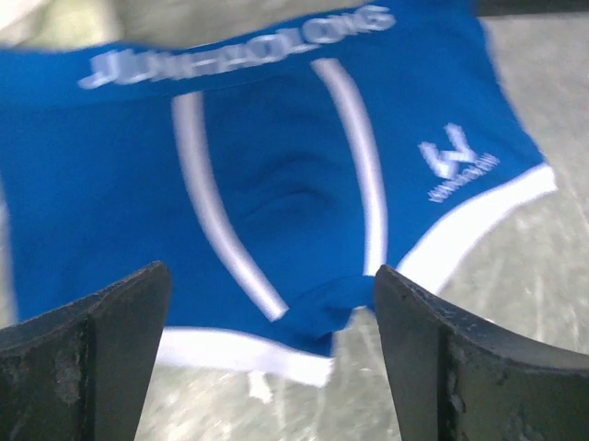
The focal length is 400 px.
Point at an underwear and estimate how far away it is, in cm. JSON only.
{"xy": [299, 153], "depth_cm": 25.2}
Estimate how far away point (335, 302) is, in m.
0.258
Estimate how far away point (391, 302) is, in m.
0.123
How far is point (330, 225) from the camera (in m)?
0.259
